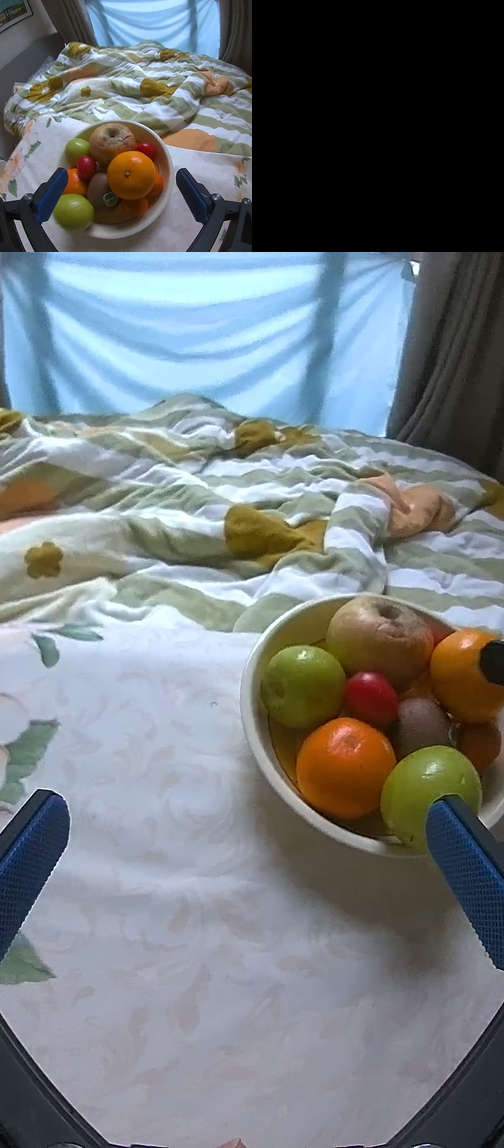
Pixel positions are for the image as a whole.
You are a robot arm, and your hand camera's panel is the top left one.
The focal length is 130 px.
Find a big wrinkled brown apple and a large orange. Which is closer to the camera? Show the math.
Big wrinkled brown apple: pixel (112, 144), depth ≈ 17.3 cm
Large orange: pixel (131, 174), depth ≈ 13.0 cm
Comparison: 13.0 < 17.3
Closer: large orange
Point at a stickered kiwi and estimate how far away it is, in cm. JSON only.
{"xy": [99, 189], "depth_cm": 15.7}
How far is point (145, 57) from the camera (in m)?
0.777
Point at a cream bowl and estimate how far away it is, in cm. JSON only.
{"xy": [169, 163], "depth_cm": 17.1}
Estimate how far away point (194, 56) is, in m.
0.690
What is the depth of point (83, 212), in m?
0.127
